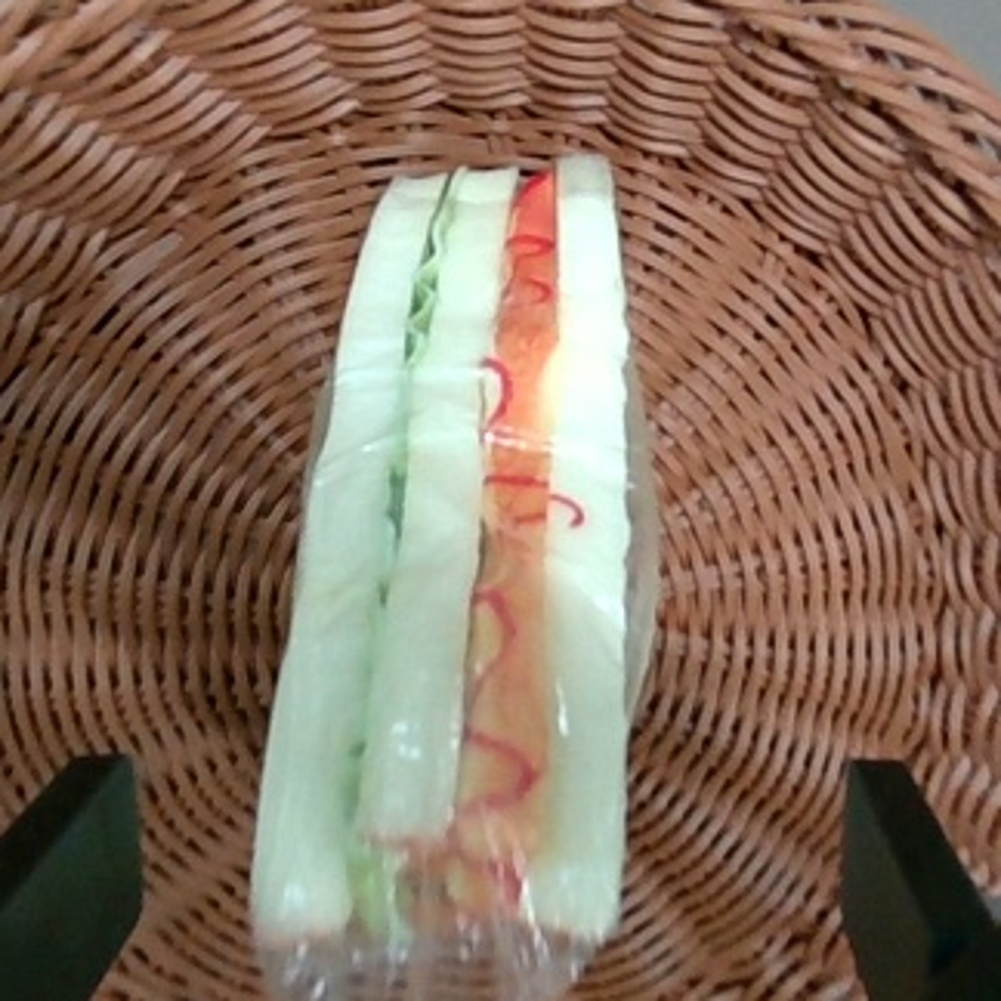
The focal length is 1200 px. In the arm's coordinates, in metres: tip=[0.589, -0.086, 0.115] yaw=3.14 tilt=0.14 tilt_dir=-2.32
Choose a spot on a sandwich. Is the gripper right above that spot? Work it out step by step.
Sandwich: at (471, 653)
Spot straight below the gripper: (500, 776)
Offset right in the picture ≈ -0.003 m
Offset up in the picture ≈ 0.017 m
Picture right, in the arm's axes = (cos(yaw), sin(yaw)) = (cos(3.14), sin(3.14)) = (-1.000, 0.002)
Picture up, in the arm's axes = (-sin(yaw), cos(yaw)) = (-0.002, -1.000)
Move = offset right × picture right + offset up × picture up = -0.003 × (-1.000, 0.002) + 0.017 × (-0.002, -1.000) = (0.003, -0.017) m
New position = tip + move = (0.589, -0.086) + (0.003, -0.017) = (0.592, -0.103) m
Length of the move = √(0.003² + (-0.017)²) = 0.017 m
Lined up (within 0.02 m)? 0.017 < 0.02, so yes
